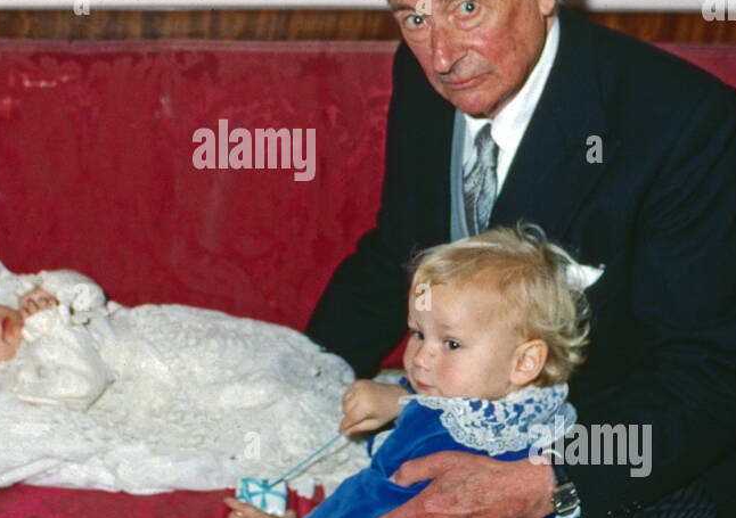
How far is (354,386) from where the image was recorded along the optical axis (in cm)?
194

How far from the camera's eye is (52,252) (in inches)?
93.5

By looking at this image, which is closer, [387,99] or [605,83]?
[605,83]

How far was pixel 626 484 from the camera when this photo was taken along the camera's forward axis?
69.5 inches

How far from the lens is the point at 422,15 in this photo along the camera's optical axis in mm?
1783

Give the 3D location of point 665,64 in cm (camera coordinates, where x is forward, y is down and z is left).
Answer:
(192, -28, -42)

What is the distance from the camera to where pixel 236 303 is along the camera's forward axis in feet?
8.00

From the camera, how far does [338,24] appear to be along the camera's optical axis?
2364 millimetres

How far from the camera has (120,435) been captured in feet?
6.82

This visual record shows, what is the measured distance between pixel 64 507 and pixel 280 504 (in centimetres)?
33

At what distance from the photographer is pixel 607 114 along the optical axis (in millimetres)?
1875

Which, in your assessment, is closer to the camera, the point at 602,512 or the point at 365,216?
the point at 602,512

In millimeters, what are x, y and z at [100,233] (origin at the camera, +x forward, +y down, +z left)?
(2369, -45, 485)

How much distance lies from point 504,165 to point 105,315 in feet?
2.48

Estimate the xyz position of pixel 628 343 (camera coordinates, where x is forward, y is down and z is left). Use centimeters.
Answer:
(191, 12, -37)

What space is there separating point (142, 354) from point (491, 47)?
2.67 feet

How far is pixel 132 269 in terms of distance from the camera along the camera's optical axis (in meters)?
2.40

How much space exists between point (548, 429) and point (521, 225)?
292 mm

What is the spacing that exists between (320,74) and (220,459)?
0.72 m

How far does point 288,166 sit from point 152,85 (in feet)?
0.93
